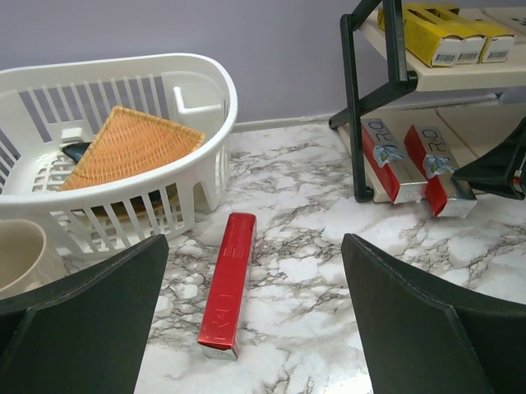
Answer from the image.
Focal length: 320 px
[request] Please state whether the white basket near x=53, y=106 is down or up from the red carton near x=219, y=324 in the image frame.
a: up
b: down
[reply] a
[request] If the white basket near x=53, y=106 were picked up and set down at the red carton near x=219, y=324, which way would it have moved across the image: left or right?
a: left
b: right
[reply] b
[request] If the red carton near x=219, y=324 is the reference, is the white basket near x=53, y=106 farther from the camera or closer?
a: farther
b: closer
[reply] a
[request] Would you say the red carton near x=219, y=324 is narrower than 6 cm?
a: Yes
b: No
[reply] a
